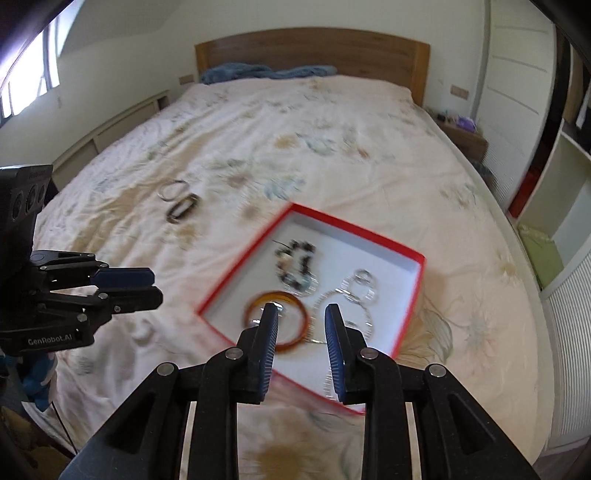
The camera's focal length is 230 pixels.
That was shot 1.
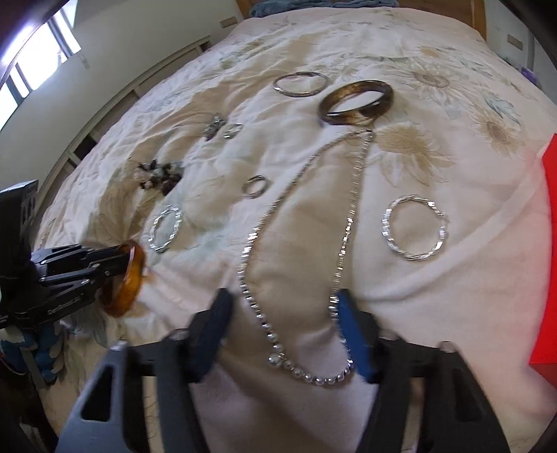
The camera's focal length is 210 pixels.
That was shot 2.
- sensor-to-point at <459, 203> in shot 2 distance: 9.9 cm
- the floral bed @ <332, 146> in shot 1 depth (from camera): 52.9 cm
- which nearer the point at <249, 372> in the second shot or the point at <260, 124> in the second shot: the point at <249, 372> in the second shot
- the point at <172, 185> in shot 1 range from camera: 45.2 cm
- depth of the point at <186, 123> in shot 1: 75.3 cm
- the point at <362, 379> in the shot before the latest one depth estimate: 7.0 cm
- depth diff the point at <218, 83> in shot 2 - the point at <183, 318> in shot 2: 13.1 cm
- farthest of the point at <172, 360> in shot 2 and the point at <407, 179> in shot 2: the point at <407, 179> in shot 2
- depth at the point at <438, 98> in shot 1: 127.3 cm
